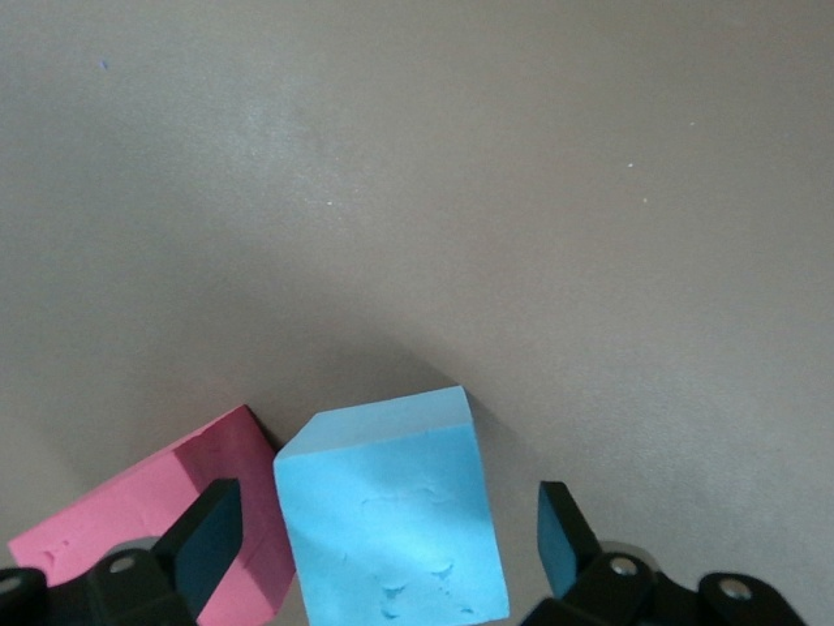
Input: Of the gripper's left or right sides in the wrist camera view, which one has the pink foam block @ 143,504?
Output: left
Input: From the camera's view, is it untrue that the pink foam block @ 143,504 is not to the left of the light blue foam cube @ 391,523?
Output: yes
